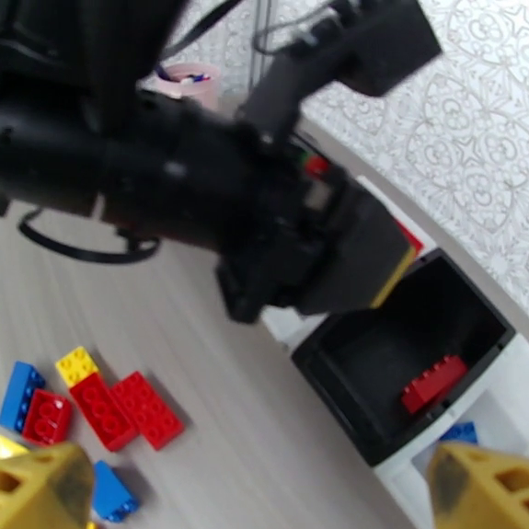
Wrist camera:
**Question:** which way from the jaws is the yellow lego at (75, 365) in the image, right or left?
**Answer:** Left.

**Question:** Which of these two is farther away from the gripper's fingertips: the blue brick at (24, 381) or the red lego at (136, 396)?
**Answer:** The blue brick.

